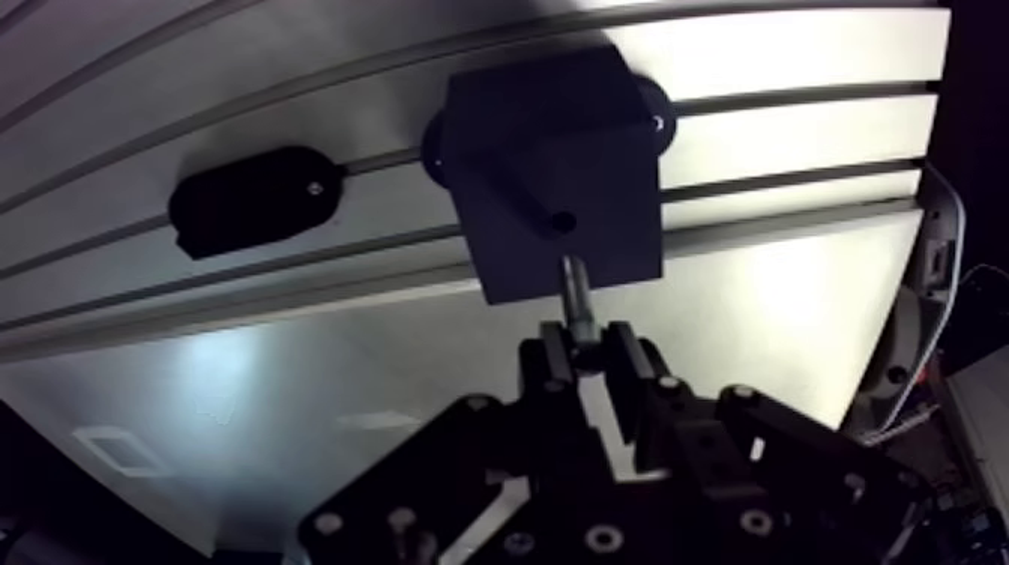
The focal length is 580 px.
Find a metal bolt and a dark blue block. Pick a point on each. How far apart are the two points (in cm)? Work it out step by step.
Metal bolt: pixel (575, 296), depth ≈ 18.8 cm
Dark blue block: pixel (553, 170), depth ≈ 19.6 cm
Difference in the image plane ≈ 4.4 cm
Depth difference = 19.6 − 18.8 = 0.8 cm
Total distance = √(difference in the image plane² + depth difference²) = √(4.4² + 0.8²) = 4.5 cm
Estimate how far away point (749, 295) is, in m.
0.32
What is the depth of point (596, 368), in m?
0.17
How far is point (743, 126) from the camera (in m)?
0.25
